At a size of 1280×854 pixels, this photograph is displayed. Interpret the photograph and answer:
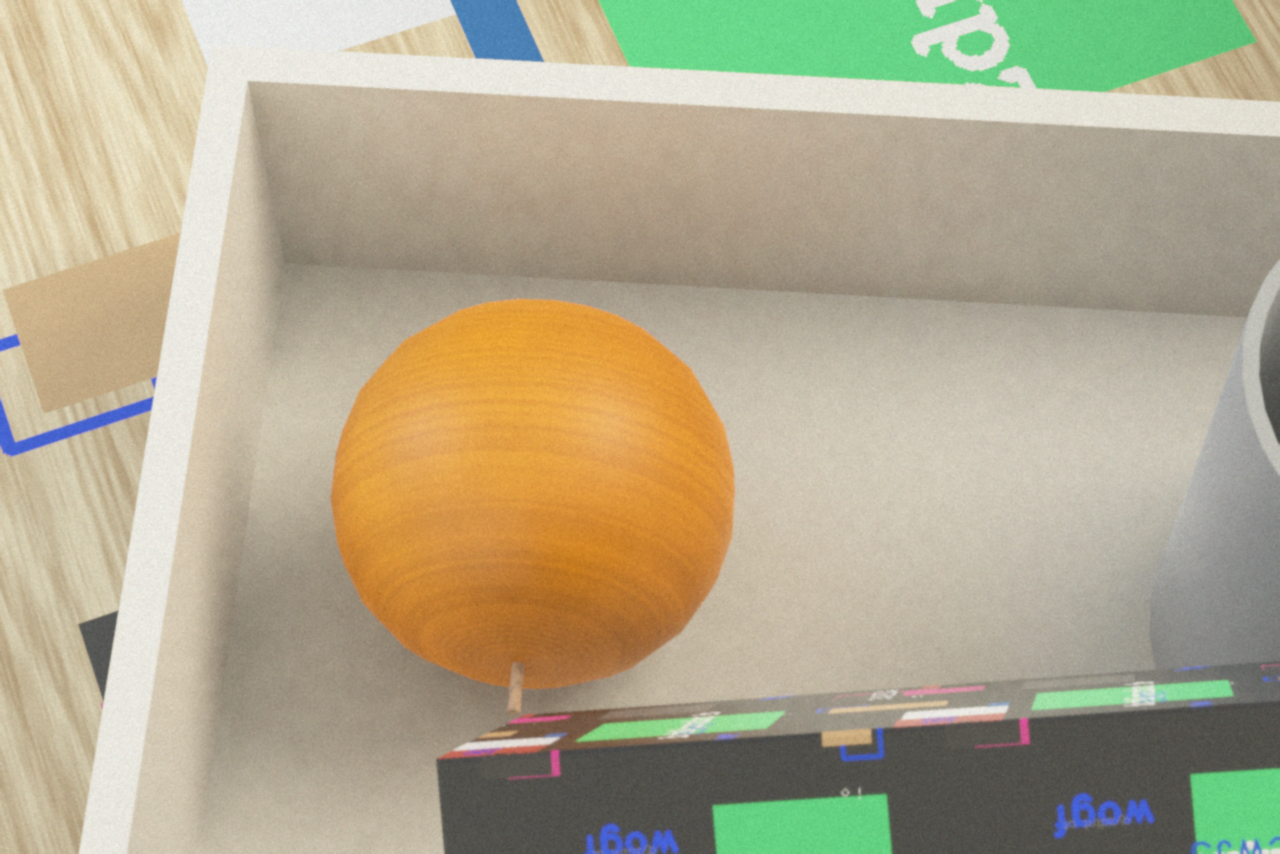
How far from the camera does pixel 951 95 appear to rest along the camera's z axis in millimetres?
608

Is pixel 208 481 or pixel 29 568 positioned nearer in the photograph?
pixel 208 481

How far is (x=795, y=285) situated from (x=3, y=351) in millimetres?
179

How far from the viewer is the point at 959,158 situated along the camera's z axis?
61.8 centimetres

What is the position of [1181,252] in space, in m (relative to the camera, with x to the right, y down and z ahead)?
(0.118, -0.038, 0.644)

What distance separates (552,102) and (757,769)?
19.2 cm

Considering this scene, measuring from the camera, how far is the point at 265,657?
0.626 meters

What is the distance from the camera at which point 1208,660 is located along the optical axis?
0.590 m

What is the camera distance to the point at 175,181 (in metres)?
0.687

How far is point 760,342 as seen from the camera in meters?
0.663

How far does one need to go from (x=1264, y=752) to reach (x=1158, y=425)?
0.683 ft

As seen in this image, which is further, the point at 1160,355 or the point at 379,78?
the point at 1160,355

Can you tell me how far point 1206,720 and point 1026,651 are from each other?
0.570 ft

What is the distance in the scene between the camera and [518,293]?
669 millimetres

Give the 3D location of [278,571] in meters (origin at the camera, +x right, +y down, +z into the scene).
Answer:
(-0.078, 0.031, 0.636)

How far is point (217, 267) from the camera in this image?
0.588 metres

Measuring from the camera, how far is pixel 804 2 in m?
0.711

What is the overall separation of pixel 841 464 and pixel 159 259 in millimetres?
163

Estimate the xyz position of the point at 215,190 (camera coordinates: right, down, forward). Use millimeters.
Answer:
(-86, -48, 597)

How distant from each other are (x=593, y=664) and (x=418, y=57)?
0.132m

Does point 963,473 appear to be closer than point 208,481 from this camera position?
No
